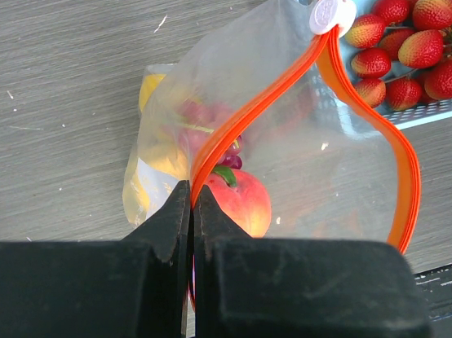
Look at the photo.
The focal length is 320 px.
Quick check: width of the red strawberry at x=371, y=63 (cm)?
Around 3.8 cm across.

